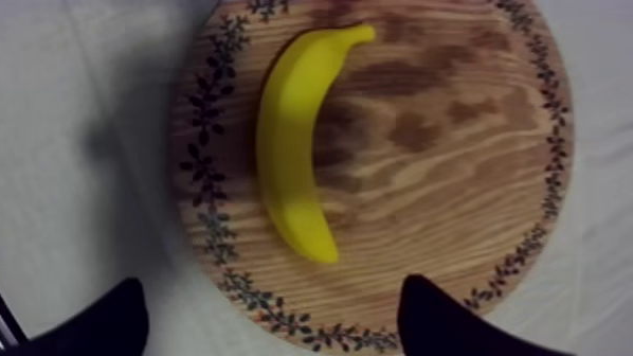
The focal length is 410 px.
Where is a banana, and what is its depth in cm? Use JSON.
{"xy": [292, 149], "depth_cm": 21.6}
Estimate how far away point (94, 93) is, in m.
0.217
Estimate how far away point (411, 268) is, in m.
0.283
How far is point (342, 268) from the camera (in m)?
0.273
